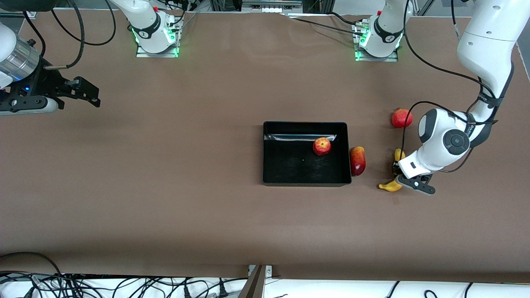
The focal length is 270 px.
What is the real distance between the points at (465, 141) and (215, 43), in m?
1.064
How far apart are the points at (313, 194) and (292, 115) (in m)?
0.347
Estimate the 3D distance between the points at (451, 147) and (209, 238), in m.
0.827
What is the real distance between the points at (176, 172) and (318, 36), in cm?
90.3
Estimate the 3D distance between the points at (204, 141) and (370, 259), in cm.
78.1
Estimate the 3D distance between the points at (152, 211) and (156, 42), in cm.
74.8
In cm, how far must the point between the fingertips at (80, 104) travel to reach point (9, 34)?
24.1
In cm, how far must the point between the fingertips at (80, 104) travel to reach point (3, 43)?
24.6
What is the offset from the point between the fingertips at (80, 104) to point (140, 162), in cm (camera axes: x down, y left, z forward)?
16.9, 3.4, 40.5
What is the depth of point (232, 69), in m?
1.234
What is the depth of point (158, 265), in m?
0.967
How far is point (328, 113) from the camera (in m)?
1.165
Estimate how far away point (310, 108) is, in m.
1.172
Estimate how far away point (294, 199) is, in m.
1.045
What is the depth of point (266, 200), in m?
1.044
